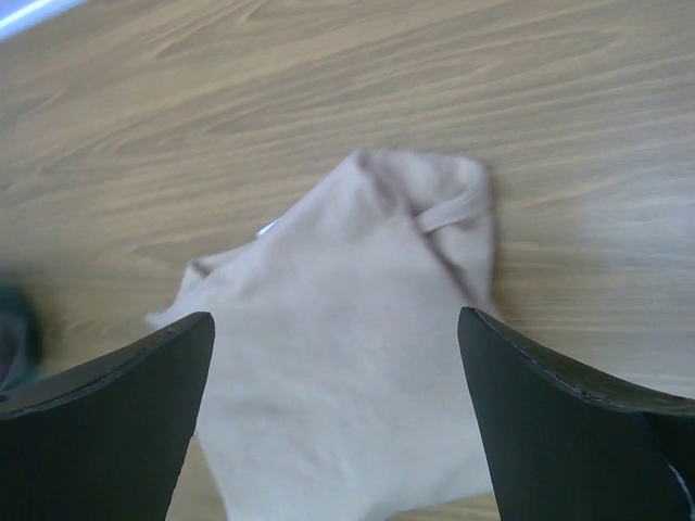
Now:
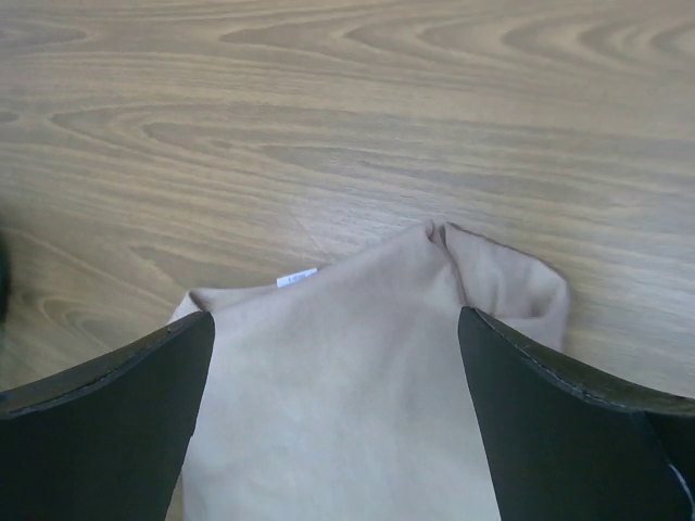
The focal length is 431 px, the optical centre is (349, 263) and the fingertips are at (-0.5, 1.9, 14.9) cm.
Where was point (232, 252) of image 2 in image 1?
[209, 221]
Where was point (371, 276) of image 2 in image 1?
[322, 207]
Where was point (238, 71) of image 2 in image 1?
[175, 77]
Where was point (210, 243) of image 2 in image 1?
[190, 222]
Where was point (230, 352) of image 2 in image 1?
[232, 303]
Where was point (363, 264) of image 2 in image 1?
[313, 199]
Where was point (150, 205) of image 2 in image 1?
[135, 211]
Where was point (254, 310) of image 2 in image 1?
[243, 262]
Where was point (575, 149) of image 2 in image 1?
[437, 37]
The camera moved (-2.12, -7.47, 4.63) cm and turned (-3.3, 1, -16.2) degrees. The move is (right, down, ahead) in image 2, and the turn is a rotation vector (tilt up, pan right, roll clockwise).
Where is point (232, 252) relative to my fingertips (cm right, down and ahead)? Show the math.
In image 1: (209, 221)
Lens distortion: small
Corrected for the turn = (209, 221) rotated by (3.3, -1, 16.2) degrees = (220, 157)
Parallax in y = 157 - 252 = -95 px
Pixels from centre = 157 - 263 = -106 px
Depth = (focal length * move down - pixels from centre * move ahead) / parallax = (431 * (-7.47) - (-106) * 4.63) / (-95) = (-3219.57 - (-490.78)) / (-95) = -2728.79 / (-95) = 28.7 cm
Right of the camera = (x - centre x) * depth / focal length = (232 - 349) * 28.7 / 431 = -7.8 cm
Down from the camera = (y - centre y) * depth / focal length = (252 - 263) * 28.7 / 431 = -0.7 cm
Offset = (right, down, depth) - fingertips = (-7.8, -0.7, 28.7) - (-0.5, 1.9, 14.9) = (-7.3, -2.6, 13.8) cm
Between the fingers? no
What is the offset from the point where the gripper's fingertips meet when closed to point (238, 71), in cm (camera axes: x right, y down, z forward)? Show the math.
In image 1: (175, 77)
Lens distortion: small
Corrected for the turn = (175, 77) rotated by (3.3, -1, 16.2) degrees = (226, 1)
Parallax in y = 1 - 71 = -70 px
Pixels from centre = 1 - 263 = -262 px
Depth = (focal length * move down - pixels from centre * move ahead) / parallax = (431 * (-7.47) - (-262) * 4.63) / (-70) = (-3219.57 - (-1213.06)) / (-70) = -2006.51 / (-70) = 28.7 cm
Right of the camera: about -7.5 cm
Down from the camera: about -13.0 cm
Offset = (right, down, depth) - fingertips = (-7.5, -13.0, 28.7) - (-0.5, 1.9, 14.9) = (-7.0, -14.9, 13.8) cm
Between the fingers? no
